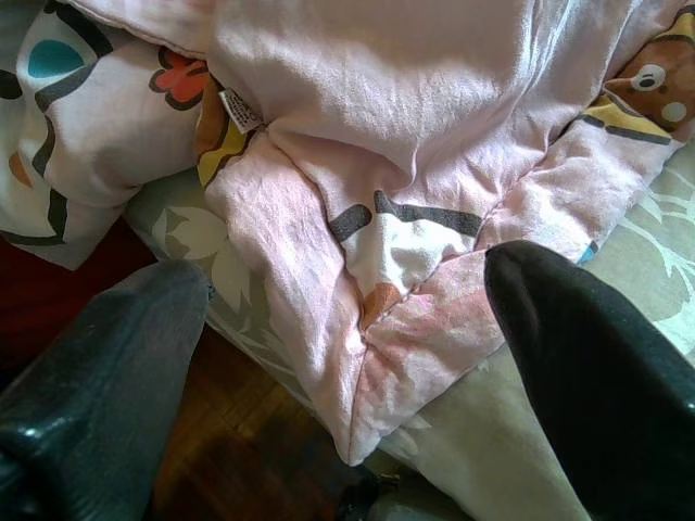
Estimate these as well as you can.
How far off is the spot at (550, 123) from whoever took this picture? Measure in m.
0.204

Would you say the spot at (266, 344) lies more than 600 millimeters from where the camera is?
No.

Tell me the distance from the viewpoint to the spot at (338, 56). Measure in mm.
170

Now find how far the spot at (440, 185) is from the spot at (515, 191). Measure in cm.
3.5

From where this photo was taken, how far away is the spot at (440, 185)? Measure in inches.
7.9

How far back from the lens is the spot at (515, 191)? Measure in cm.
19.9

